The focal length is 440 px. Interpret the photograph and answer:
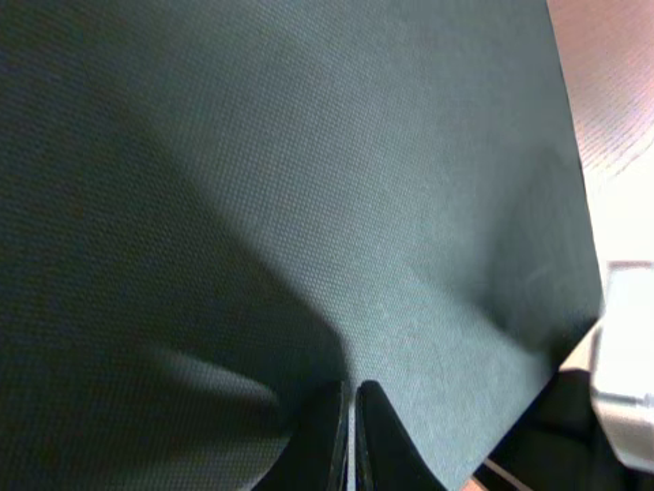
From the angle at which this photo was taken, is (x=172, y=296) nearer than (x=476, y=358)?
Yes

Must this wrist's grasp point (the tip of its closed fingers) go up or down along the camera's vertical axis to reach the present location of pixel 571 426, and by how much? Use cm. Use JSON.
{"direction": "down", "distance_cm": 2.5}

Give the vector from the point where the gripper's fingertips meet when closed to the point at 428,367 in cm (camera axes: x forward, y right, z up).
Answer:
(1.8, 2.3, 0.3)

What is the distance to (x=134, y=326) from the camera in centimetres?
7.3

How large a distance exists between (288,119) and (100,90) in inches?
1.27

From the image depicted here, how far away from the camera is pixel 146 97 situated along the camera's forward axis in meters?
0.073

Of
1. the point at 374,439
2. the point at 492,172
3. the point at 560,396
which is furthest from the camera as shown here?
the point at 560,396

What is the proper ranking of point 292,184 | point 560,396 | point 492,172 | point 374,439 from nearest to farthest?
point 374,439 → point 292,184 → point 492,172 → point 560,396

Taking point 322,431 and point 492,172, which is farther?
point 492,172

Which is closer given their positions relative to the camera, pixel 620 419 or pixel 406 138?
pixel 620 419

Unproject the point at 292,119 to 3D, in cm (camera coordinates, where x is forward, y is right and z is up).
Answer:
(8.7, -0.7, 2.5)

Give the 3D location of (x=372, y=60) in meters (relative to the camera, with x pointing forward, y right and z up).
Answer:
(0.098, 0.010, 0.041)

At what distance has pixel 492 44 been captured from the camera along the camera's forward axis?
0.391 ft

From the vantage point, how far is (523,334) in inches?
5.40

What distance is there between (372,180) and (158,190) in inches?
1.79

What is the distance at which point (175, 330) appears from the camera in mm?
77

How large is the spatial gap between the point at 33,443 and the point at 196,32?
0.070 m

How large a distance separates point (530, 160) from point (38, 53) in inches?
4.84

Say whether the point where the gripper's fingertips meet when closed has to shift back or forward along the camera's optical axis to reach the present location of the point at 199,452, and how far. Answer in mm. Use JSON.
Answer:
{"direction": "back", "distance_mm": 17}

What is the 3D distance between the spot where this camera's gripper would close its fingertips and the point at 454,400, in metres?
0.041

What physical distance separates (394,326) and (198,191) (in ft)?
0.179

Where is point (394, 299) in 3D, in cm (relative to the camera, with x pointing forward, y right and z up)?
(10.4, 1.6, -1.3)

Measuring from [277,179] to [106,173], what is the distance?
0.096 feet

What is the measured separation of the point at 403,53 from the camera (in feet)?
0.335

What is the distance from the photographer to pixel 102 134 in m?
0.070

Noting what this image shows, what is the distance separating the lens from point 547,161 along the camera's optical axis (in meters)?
0.137

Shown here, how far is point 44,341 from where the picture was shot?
6.7 centimetres
